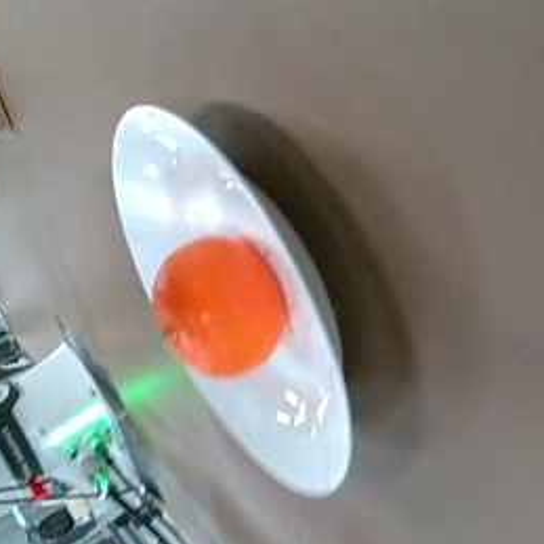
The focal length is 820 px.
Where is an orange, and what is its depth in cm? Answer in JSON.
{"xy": [219, 301], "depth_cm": 39.6}
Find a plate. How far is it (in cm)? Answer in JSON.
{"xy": [181, 192], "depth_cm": 44.2}
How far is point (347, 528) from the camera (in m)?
0.524
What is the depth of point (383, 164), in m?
0.306
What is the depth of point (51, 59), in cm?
58.1
